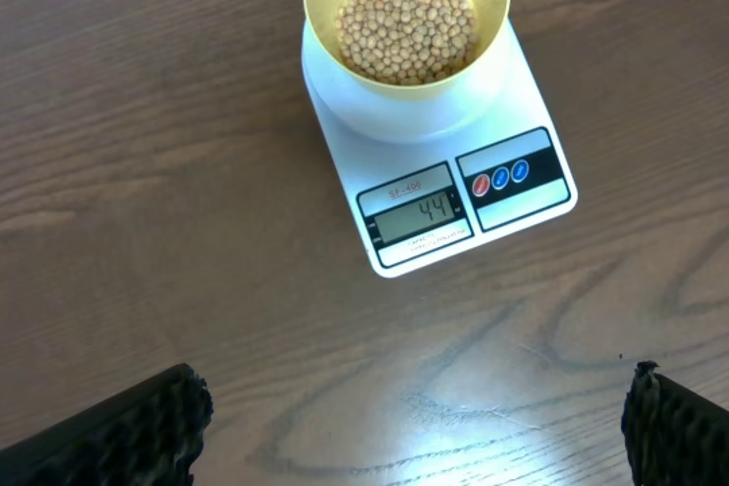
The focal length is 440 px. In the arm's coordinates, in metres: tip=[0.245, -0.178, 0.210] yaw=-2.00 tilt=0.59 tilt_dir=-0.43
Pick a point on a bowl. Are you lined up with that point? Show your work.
Bowl: at (319, 26)
Where the gripper would land: (418, 333)
Gap right in the picture ≈ -0.061 m
Gap up in the picture ≈ 0.184 m
Picture right, in the arm's axes = (cos(yaw), sin(yaw)) = (cos(-2.00), sin(-2.00)) = (-0.416, -0.909)
Picture up, in the arm's axes = (-sin(yaw), cos(yaw)) = (0.909, -0.416)
Move = gap right × picture right + gap up × picture up = -0.061 × (-0.416, -0.909) + 0.184 × (0.909, -0.416) = (0.193, -0.021) m
New position = tip + move = (0.245, -0.178) + (0.193, -0.021) = (0.438, -0.199) m
Length of the move = √(0.193² + (-0.021)²) = 0.194 m
Lined up (within 0.02 m)? 0.194 ≥ 0.02, so no
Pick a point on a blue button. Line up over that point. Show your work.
Blue button: at (520, 168)
Where the gripper would land: (418, 333)
Gap right in the picture ≈ 0.069 m
Gap up in the picture ≈ 0.115 m
Picture right, in the arm's axes = (cos(yaw), sin(yaw)) = (cos(-2.00), sin(-2.00)) = (-0.416, -0.909)
Picture up, in the arm's axes = (-sin(yaw), cos(yaw)) = (0.909, -0.416)
Move = gap right × picture right + gap up × picture up = 0.069 × (-0.416, -0.909) + 0.115 × (0.909, -0.416) = (0.076, -0.111) m
New position = tip + move = (0.245, -0.178) + (0.076, -0.111) = (0.321, -0.289) m
Length of the move = √(0.076² + (-0.111)²) = 0.135 m
Already lined up (within 0.02 m)? 0.135 ≥ 0.02, so no
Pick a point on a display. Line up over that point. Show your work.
Display: at (427, 211)
Where the gripper would land: (418, 333)
Gap right in the picture ≈ 0.004 m
Gap up in the picture ≈ 0.084 m
Picture right, in the arm's axes = (cos(yaw), sin(yaw)) = (cos(-2.00), sin(-2.00)) = (-0.416, -0.909)
Picture up, in the arm's axes = (-sin(yaw), cos(yaw)) = (0.909, -0.416)
Move = gap right × picture right + gap up × picture up = 0.004 × (-0.416, -0.909) + 0.084 × (0.909, -0.416) = (0.075, -0.039) m
New position = tip + move = (0.245, -0.178) + (0.075, -0.039) = (0.320, -0.217) m
Length of the move = √(0.075² + (-0.039)²) = 0.085 m
Already lined up (within 0.02 m)? 0.085 ≥ 0.02, so no
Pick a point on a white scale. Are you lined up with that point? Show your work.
White scale: at (451, 162)
Where the gripper would land: (418, 333)
Gap right in the picture ≈ 0.021 m
Gap up in the picture ≈ 0.117 m
Picture right, in the arm's axes = (cos(yaw), sin(yaw)) = (cos(-2.00), sin(-2.00)) = (-0.416, -0.909)
Picture up, in the arm's axes = (-sin(yaw), cos(yaw)) = (0.909, -0.416)
Move = gap right × picture right + gap up × picture up = 0.021 × (-0.416, -0.909) + 0.117 × (0.909, -0.416) = (0.098, -0.068) m
New position = tip + move = (0.245, -0.178) + (0.098, -0.068) = (0.343, -0.246) m
Length of the move = √(0.098² + (-0.068)²) = 0.119 m
Lined up (within 0.02 m)? 0.119 ≥ 0.02, so no
